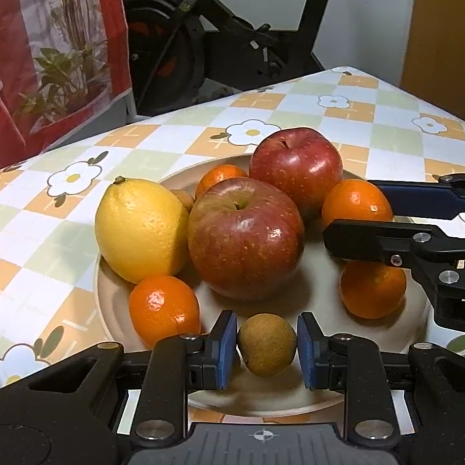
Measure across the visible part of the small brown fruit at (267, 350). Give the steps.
True span ≈ 2.6 cm
Edges: (267, 313), (267, 377)
Apparent span = 377 − 313 = 64 px
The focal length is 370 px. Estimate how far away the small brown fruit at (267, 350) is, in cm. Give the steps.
Depth = focal length × true span ÷ apparent span = 370 × 2.6 ÷ 64 = 15.0 cm
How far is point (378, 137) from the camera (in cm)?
35.6
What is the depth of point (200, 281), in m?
0.218
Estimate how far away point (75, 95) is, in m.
0.932
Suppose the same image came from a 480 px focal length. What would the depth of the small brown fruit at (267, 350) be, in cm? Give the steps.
Depth = focal length × true span ÷ apparent span = 480 × 2.6 ÷ 64 = 19.5 cm
